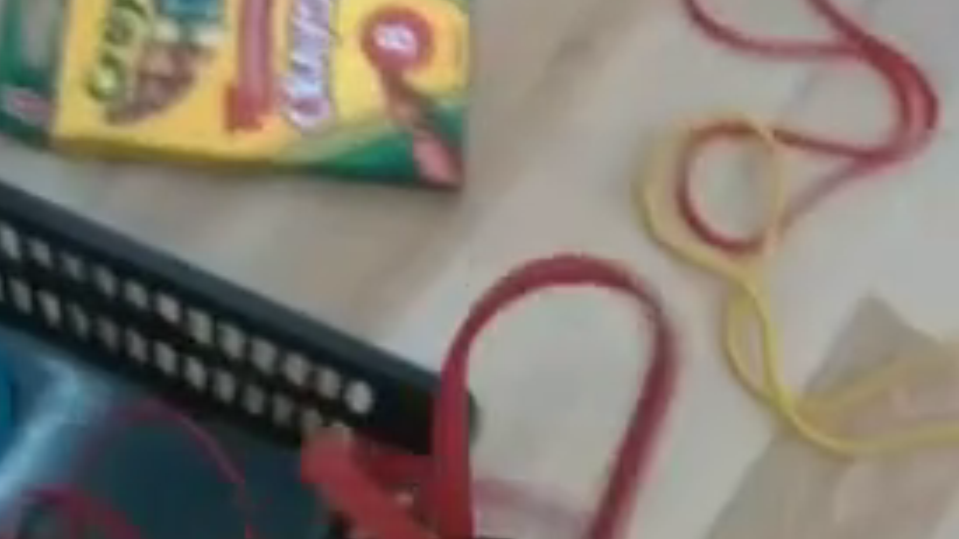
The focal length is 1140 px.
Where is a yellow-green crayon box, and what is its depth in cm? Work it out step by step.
Position in the image: (236, 22)
Edge pixels: (6, 4), (469, 50)
Size in pixels = √((469 − 6)² + (50 − 4)²) = 465 px
True size ≈ 11.1 cm
Distance from the camera = focal length × true size ÷ size in pixels = 1140 × 11.1 ÷ 465 = 27.2 cm
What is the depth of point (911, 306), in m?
0.286
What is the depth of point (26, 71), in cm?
26.6
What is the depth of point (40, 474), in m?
0.250
